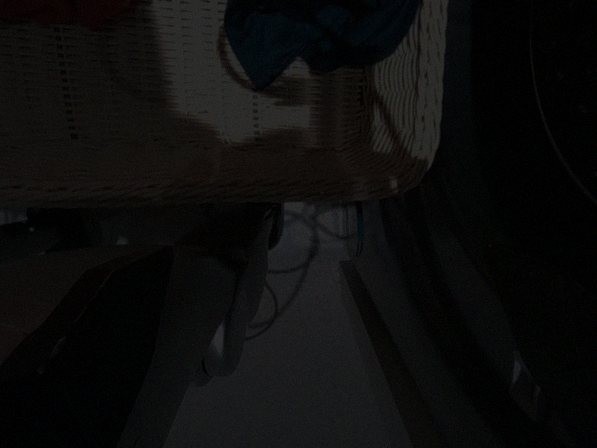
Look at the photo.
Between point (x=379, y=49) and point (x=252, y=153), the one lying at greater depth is point (x=252, y=153).
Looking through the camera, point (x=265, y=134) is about 24.1 centimetres away.
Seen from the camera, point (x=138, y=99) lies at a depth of 22.2 centimetres.
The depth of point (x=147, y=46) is 21.4 centimetres.
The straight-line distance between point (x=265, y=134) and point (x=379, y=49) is 8.7 centimetres.
